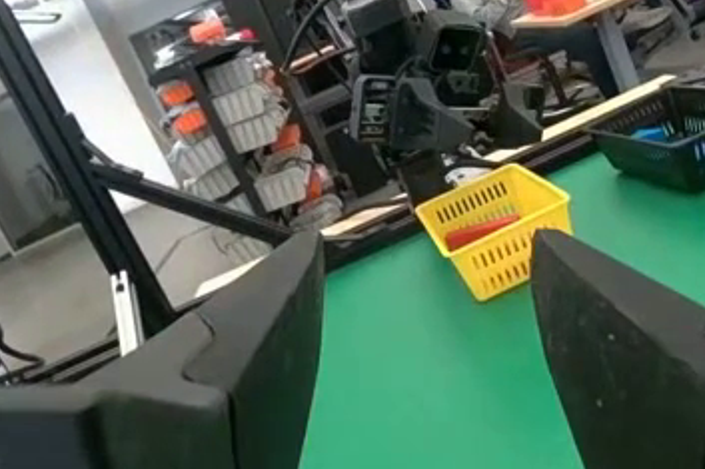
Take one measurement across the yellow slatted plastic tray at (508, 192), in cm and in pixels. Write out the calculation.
Physical size ≈ 11.3 cm
Edges: (445, 257), (568, 195)
Size in pixels = √((568 − 445)² + (257 − 195)²) = 138 px
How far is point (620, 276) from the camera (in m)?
0.09
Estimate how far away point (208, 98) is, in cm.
274.7
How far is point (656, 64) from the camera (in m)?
3.60
